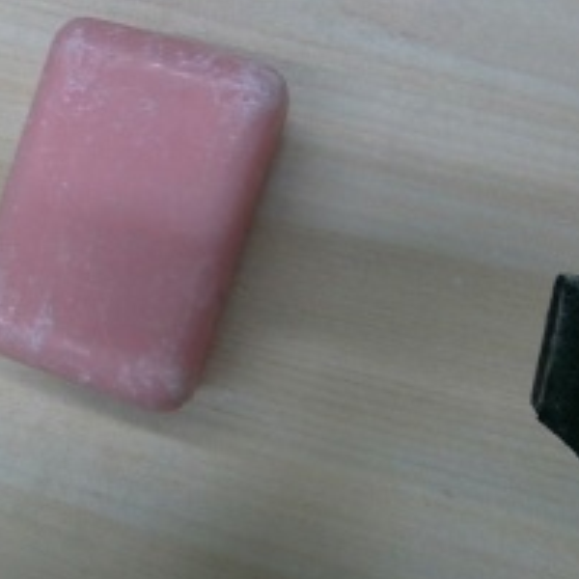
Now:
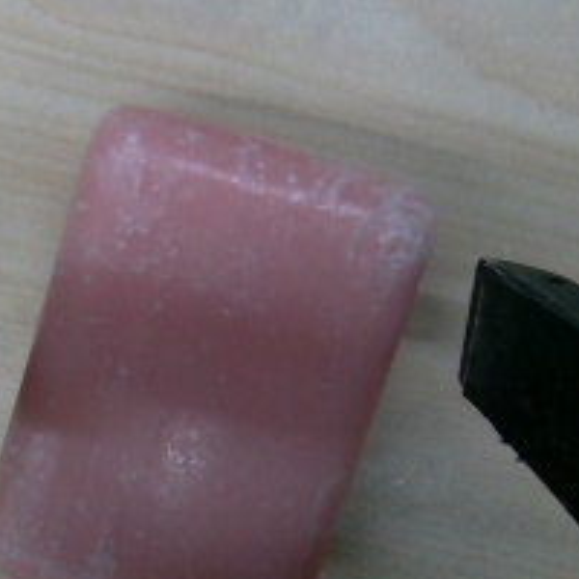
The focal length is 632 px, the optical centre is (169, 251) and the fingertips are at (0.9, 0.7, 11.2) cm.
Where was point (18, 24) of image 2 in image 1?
out of view
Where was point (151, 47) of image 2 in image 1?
[113, 0]
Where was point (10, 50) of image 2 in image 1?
[14, 4]
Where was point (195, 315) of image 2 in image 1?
[113, 145]
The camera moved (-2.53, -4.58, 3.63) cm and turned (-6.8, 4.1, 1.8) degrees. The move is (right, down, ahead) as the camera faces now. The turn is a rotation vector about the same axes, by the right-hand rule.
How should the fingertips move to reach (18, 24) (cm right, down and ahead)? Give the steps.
Match in image 1: out of view, so can't triangulate
Depth by eye ≈ 12.0 cm
Right of the camera = (x - centre x) * depth / focal length = (18 - 169) * 12.0 / 632 = -2.9 cm
Down from the camera = (y - centre y) * depth / focal length = (24 - 251) * 12.0 / 632 = -4.3 cm
From the fingertips = (right, down, depth) - fingertips = (-2.9, -4.3, 12.0) - (0.9, 0.7, 11.2) = (-3.8, -5.0, 0.8) cm
Would the fingertips close on that exact spot? no
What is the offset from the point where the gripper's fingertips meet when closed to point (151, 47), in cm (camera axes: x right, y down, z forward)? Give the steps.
Match in image 1: (113, 0)
Lens distortion: small
With the camera's turn undone = (113, 0) rotated by (6.8, -4.1, -1.8) degrees = (53, -92)
Disparity in y = -92 - 47 = -139 px
Pixels from centre = -92 - 251 = -343 px
Depth = (focal length * move down - pixels from centre * move ahead) / disparity = (632 * (-4.58) - (-343) * 3.63) / (-139) = (-2894.56 - (-1245.09)) / (-139) = -1649.47 / (-139) = 11.9 cm
Right of the camera = (x - centre x) * depth / focal length = (151 - 169) * 11.9 / 632 = -0.3 cm
Down from the camera = (y - centre y) * depth / focal length = (47 - 251) * 11.9 / 632 = -3.8 cm
From the fingertips = (right, down, depth) - fingertips = (-0.3, -3.8, 11.9) - (0.9, 0.7, 11.2) = (-1.2, -4.5, 0.7) cm
Would the fingertips close on that exact spot? no
